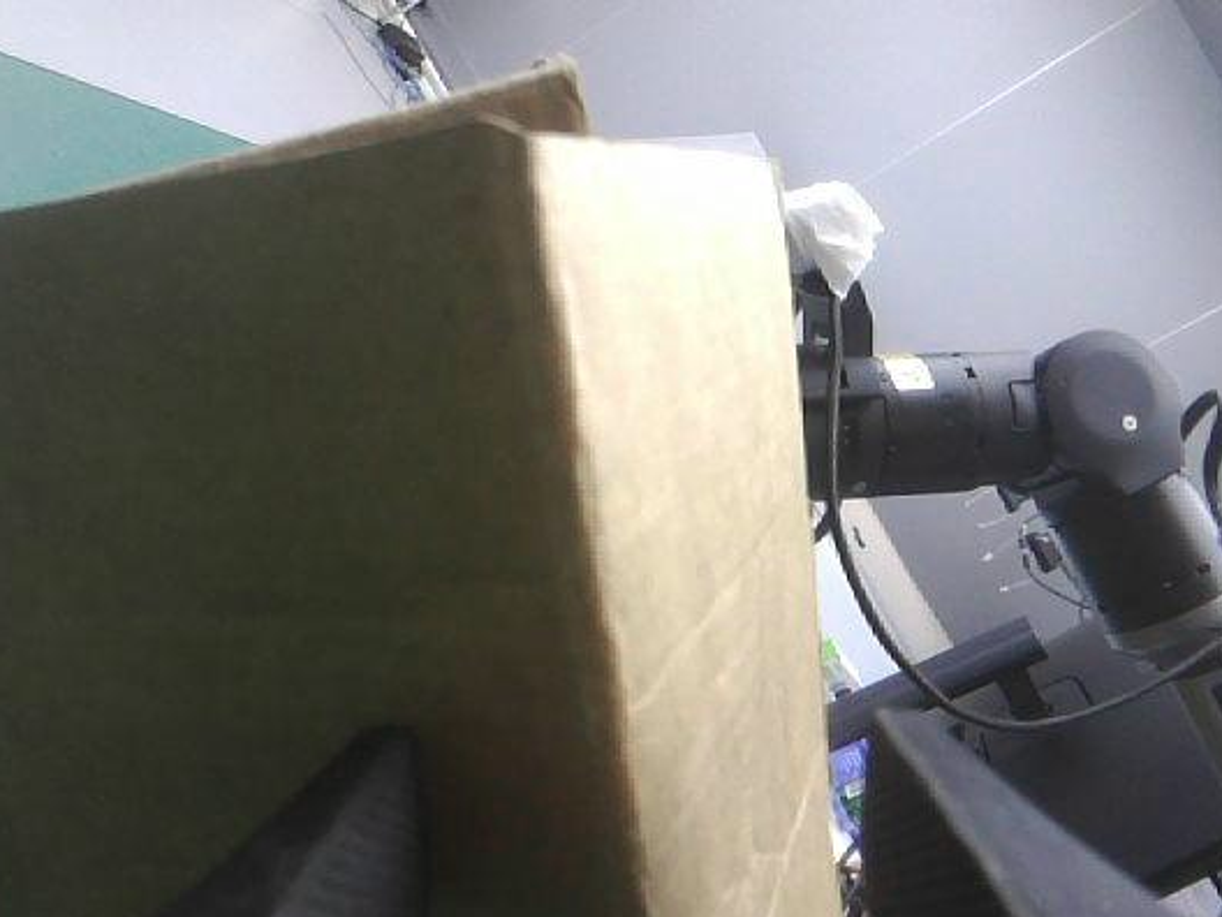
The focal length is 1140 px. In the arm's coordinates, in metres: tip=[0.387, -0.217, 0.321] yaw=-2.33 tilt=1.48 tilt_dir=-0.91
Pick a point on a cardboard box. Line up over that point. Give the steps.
Cardboard box: pixel (396, 417)
Going straight down, the gripper lands at: (581, 831)
Error right in the image ≈ -0.046 m
Error up in the image ≈ 0.012 m
Image right, in the arm's axes = (cos(yaw), sin(yaw)) = (cos(-2.33), sin(-2.33)) = (-0.688, -0.725)
Image up, in the arm's axes = (-sin(yaw), cos(yaw)) = (0.725, -0.688)
Move = error right · image right + error up · image up = -0.046 · (-0.688, -0.725) + 0.012 · (0.725, -0.688) = (0.040, 0.025) m
Goal = tip + move = (0.387, -0.217) + (0.040, 0.025) = (0.427, -0.192) m
Distance to move = √(0.040² + 0.025²) = 0.047 m
Lined up before the move (within 0.02 m)? 0.047 ≥ 0.02, so no
